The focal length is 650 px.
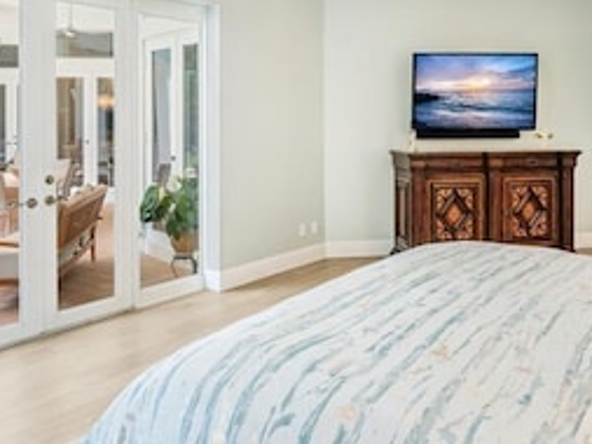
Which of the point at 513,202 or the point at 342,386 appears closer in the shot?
the point at 342,386

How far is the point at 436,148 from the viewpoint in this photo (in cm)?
589

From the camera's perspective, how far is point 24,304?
13.0 ft

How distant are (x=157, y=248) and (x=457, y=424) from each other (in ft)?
12.4

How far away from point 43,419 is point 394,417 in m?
2.19

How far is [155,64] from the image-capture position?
15.1 feet

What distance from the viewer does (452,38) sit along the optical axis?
5950mm

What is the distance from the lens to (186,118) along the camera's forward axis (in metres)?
4.86

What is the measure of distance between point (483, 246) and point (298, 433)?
5.68 ft

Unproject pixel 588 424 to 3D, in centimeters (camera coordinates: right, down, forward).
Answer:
(58, 38, 133)

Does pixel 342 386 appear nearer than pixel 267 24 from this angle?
Yes

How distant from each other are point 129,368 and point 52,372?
0.39m

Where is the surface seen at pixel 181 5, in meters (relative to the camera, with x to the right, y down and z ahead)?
(-0.85, -1.62, 4.64)

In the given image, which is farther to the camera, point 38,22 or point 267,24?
point 267,24

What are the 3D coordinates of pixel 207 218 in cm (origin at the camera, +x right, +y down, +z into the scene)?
(-68, -6, 503)

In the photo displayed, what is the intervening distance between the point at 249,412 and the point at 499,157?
452 centimetres

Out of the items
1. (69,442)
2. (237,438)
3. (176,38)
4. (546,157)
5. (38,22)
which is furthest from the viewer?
(546,157)

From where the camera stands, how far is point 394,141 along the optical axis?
6.02m

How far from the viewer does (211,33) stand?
15.8ft

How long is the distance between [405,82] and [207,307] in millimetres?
2811

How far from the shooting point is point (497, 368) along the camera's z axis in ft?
5.24

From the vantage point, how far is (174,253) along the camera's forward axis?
4990 mm

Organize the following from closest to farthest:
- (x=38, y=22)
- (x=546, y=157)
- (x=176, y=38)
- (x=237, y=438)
(x=237, y=438), (x=38, y=22), (x=176, y=38), (x=546, y=157)
